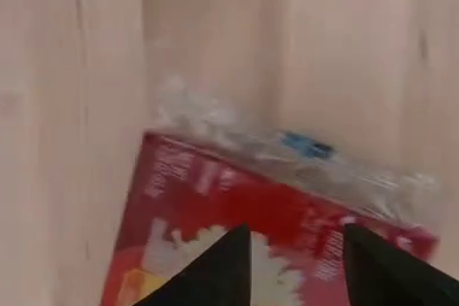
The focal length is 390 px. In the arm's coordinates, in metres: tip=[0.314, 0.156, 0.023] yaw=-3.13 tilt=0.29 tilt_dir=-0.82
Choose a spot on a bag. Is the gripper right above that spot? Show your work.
Bag: at (264, 264)
Going straight down, the gripper lands at: (307, 221)
Gap right in the image ≈ -0.014 m
Gap up in the image ≈ -0.016 m
Image right, in the arm's axes = (cos(yaw), sin(yaw)) = (cos(-3.13), sin(-3.13)) = (-1.000, -0.012)
Image up, in the arm's axes = (-sin(yaw), cos(yaw)) = (0.012, -1.000)
Move = gap right * image right + gap up * image up = -0.014 * (-1.000, -0.012) + (-0.016) * (0.012, -1.000) = (0.014, 0.016) m
Goal = tip + move = (0.314, 0.156) + (0.014, 0.016) = (0.328, 0.172) m
Length of the move = sqrt(0.014^2 + 0.016^2) = 0.021 m
Lined up (within 0.02 m)? 0.021 >= 0.02, so no
